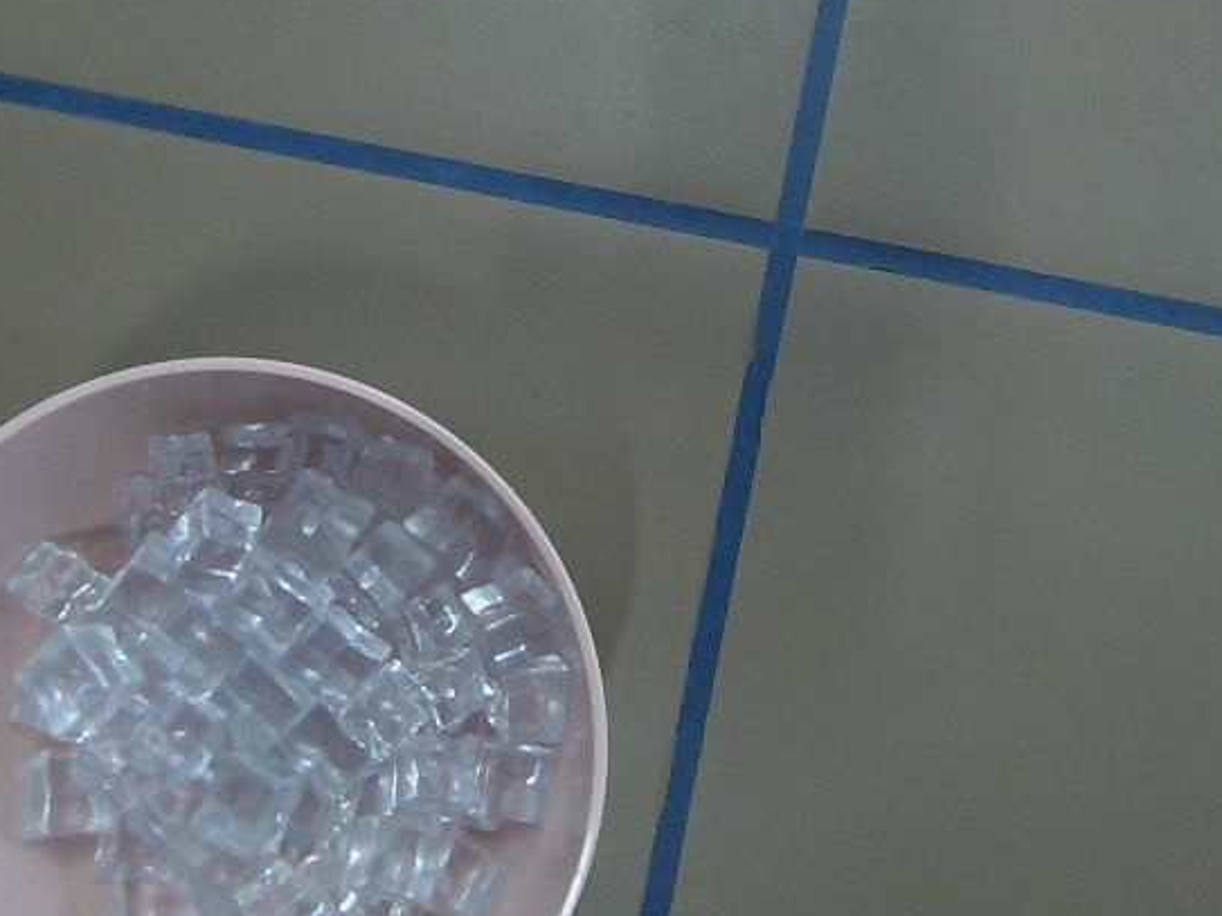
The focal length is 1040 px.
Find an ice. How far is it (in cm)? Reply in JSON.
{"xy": [57, 809], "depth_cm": 31.2}
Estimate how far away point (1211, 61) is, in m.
0.368
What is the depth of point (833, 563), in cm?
36.3
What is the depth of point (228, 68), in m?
0.371
